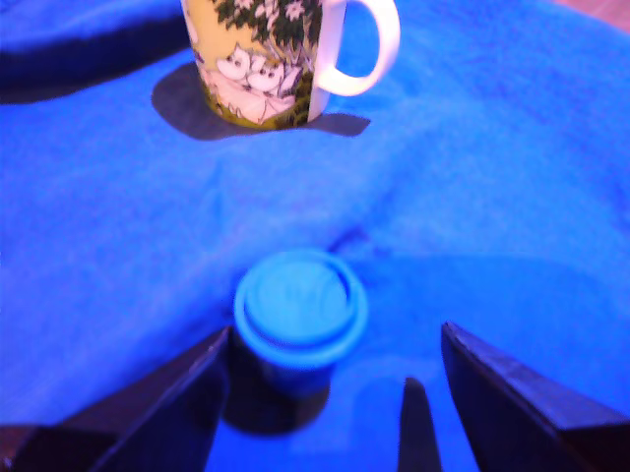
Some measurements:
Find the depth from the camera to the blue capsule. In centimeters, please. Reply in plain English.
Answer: 11.5 cm or so.
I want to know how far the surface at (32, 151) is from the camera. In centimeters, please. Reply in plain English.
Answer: Its depth is about 20.1 cm.
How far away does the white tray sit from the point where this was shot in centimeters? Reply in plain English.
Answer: I don't see any white tray in this image.
